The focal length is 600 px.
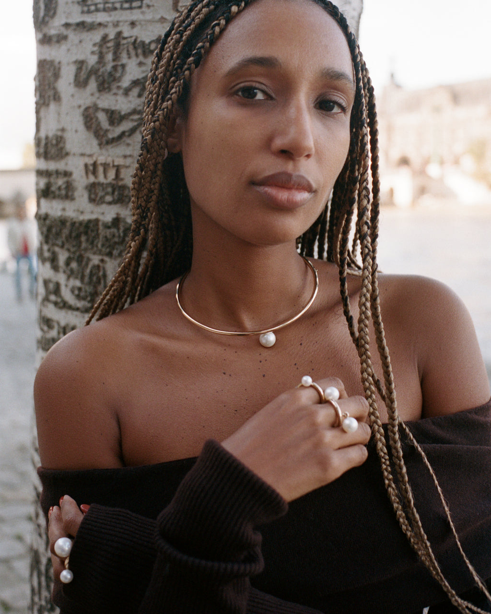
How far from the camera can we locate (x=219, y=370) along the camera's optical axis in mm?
1793

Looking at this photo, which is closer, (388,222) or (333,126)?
(333,126)

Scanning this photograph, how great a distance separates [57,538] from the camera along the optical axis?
1646 mm

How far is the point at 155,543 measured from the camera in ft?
4.55

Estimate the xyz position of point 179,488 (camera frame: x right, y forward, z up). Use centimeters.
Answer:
(-15, 141, -42)

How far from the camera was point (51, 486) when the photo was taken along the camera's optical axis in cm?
175

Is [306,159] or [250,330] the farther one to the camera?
[250,330]

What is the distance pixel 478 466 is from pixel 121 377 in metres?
1.06

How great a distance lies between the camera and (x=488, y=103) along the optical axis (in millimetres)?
53938

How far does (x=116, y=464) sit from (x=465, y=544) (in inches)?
39.8

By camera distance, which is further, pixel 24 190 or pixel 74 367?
pixel 24 190

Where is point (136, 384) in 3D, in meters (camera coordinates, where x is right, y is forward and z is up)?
(-0.32, 1.77, -0.23)

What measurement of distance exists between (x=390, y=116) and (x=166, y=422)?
196ft

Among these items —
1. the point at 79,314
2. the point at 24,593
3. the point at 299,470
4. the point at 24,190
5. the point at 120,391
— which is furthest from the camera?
the point at 24,190

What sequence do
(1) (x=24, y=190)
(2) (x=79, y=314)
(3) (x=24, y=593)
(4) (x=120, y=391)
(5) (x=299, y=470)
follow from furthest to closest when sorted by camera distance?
(1) (x=24, y=190)
(3) (x=24, y=593)
(2) (x=79, y=314)
(4) (x=120, y=391)
(5) (x=299, y=470)

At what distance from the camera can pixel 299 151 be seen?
1.55 m

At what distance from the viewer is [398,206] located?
45.0 metres

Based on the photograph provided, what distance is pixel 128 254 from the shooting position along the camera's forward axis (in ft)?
6.61

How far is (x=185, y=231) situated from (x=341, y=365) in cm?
75

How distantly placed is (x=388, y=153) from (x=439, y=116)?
5598mm

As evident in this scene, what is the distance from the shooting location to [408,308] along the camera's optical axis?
184 cm

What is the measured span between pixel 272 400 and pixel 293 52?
920 mm

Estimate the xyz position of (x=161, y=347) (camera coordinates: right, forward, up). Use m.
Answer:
(-0.26, 1.84, -0.12)
